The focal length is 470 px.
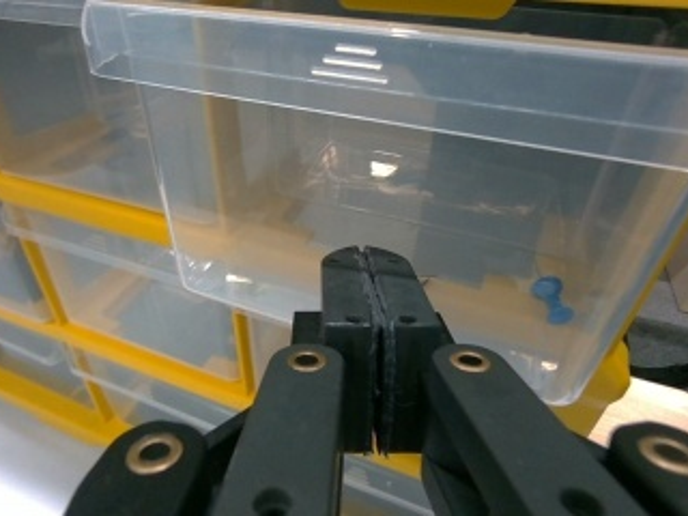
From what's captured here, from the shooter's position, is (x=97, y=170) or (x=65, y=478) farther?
(x=65, y=478)

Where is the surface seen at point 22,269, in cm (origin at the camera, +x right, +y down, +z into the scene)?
(-16.9, 0.6, 23.6)

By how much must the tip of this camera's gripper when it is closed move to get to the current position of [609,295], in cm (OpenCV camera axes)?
(6.4, 0.3, 0.8)

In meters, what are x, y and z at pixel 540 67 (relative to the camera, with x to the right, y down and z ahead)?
(0.033, -0.032, 0.079)

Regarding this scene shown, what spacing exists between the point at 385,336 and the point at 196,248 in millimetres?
108

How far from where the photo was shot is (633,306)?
119 mm

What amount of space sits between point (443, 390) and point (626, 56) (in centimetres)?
5.9

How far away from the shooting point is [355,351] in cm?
8.2

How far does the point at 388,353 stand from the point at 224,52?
69mm

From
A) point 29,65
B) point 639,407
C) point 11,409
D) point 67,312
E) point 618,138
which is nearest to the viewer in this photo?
point 618,138

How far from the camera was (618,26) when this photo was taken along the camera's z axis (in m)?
0.096

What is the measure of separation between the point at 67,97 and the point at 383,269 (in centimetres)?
13.6

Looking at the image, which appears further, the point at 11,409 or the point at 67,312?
the point at 11,409

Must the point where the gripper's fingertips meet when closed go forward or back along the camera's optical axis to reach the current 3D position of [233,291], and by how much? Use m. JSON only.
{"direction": "forward", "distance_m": 0.059}

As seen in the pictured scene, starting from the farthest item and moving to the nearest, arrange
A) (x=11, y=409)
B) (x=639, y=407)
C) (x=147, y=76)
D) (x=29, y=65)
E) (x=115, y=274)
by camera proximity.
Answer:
(x=639, y=407) → (x=11, y=409) → (x=115, y=274) → (x=29, y=65) → (x=147, y=76)

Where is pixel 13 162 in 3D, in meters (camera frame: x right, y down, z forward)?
(-0.142, -0.041, 0.193)

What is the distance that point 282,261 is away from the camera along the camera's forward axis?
167mm

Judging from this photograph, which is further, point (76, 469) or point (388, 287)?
point (76, 469)

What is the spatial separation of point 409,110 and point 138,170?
4.68 inches

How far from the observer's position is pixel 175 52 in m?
0.100

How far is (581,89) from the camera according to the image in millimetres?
79

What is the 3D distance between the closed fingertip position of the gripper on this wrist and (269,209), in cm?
6.0

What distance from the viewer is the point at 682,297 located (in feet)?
4.674

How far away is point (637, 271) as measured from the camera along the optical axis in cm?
11.2

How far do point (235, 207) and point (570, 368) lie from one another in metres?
0.114

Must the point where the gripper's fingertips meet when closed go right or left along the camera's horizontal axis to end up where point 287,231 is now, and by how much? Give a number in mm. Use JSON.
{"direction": "left", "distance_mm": 23}

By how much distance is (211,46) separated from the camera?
96 millimetres
